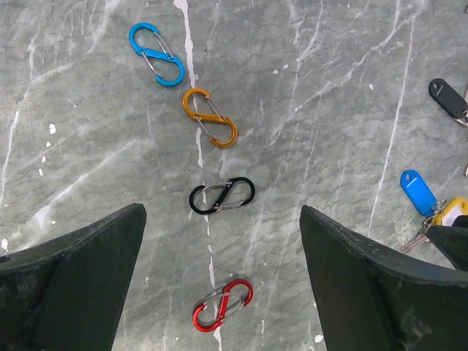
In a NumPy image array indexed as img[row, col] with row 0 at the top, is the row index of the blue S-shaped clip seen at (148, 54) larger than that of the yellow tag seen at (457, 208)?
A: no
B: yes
A: no

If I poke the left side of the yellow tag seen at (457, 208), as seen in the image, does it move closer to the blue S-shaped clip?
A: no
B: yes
A: no

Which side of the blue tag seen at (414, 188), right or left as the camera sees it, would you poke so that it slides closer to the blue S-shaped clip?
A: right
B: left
A: right

